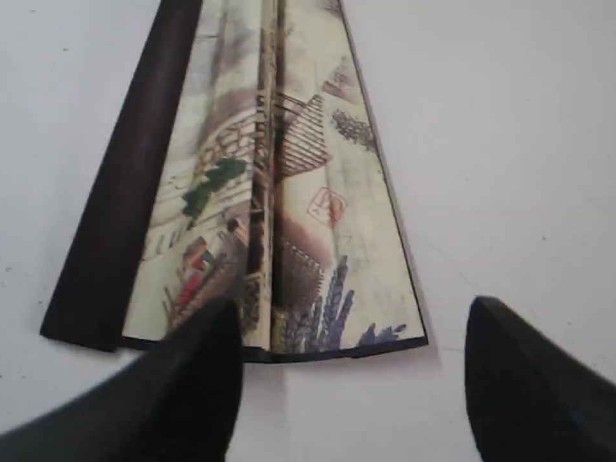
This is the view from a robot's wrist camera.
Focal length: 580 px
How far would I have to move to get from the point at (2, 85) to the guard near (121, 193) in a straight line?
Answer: 7.8 centimeters
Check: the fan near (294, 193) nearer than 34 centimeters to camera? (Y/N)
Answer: Y
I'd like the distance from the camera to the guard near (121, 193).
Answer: 25.2 centimeters
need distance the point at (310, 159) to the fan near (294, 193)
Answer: 1.7 centimeters
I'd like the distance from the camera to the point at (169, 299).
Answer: 23.3 centimeters
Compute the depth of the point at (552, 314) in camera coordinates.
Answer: 24.6 centimeters
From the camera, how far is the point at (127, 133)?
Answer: 25.8 centimeters
